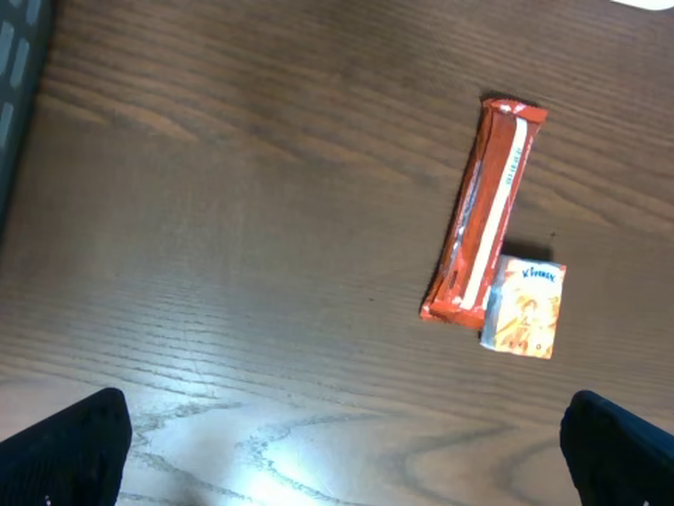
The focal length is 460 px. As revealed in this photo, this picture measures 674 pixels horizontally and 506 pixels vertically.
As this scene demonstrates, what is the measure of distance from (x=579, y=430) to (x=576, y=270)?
335mm

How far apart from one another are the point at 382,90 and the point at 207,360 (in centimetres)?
23.9

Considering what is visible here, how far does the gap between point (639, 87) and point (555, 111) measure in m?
0.09

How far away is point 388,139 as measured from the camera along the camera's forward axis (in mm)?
348

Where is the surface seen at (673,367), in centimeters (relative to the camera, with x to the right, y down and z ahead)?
(30.7, 10.5, 40.8)

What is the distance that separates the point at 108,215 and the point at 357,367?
0.691 ft

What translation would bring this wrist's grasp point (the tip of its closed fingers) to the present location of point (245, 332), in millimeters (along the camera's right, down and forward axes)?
(-68, 24, 240)

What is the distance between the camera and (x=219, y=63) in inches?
12.68

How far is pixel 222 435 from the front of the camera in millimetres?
336

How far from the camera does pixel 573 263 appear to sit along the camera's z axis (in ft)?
1.26

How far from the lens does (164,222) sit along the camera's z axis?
321 mm

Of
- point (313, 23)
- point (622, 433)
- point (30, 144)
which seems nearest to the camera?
point (622, 433)

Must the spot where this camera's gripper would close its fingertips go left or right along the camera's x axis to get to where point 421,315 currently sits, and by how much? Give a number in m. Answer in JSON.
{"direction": "right", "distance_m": 0.067}

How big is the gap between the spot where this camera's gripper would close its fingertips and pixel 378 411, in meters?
0.28

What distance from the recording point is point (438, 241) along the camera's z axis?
0.36 m

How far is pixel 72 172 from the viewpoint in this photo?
308mm

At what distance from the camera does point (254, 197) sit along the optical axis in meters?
0.33

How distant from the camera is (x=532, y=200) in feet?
1.23

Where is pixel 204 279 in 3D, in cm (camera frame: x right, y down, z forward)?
(-9.5, 1.9, 32.8)

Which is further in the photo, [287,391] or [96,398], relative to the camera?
[287,391]

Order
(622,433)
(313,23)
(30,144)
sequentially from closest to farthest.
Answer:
(622,433) < (30,144) < (313,23)

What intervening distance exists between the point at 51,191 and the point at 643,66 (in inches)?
18.90

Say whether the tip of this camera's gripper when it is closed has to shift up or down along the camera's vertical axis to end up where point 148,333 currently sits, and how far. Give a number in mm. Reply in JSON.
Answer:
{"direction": "down", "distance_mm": 23}

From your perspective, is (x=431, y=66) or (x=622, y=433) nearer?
(x=622, y=433)

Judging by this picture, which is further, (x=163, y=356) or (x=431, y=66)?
(x=431, y=66)

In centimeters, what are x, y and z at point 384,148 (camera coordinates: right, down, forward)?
(3.6, -8.0, 34.8)

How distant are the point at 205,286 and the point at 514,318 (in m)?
0.23
